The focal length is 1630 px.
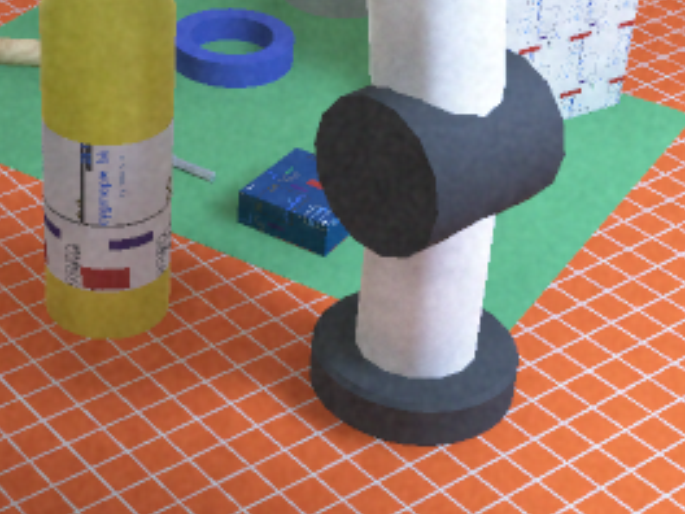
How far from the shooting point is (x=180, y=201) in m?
1.27

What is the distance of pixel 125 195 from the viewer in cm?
105.5

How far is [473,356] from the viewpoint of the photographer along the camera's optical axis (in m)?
1.08

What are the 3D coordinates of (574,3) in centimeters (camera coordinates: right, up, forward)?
(18.9, 20.8, 135.5)

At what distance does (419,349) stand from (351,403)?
0.182ft

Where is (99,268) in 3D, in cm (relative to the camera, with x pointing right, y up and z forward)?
(-16.2, -0.8, 108.4)

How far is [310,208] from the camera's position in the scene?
122.0 centimetres

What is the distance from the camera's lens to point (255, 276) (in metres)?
1.19

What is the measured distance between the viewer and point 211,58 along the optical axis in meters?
1.42

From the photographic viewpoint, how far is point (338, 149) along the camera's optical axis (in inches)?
38.82

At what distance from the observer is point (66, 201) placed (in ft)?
3.48

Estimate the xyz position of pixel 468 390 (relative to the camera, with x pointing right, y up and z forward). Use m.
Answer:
(0.078, -0.084, 1.049)

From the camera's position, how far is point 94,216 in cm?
106.1
